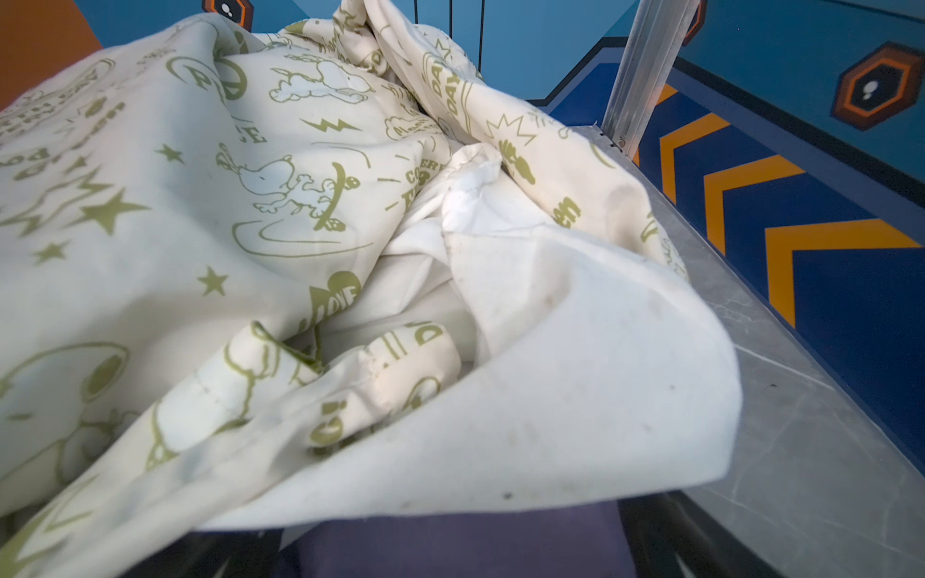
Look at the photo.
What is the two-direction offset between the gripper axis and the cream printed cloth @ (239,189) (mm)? 83 millimetres left, 59 millimetres up
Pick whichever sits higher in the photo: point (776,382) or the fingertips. point (776,382)
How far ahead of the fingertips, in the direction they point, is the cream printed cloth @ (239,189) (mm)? 70 millimetres
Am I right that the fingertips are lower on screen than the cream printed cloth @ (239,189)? yes
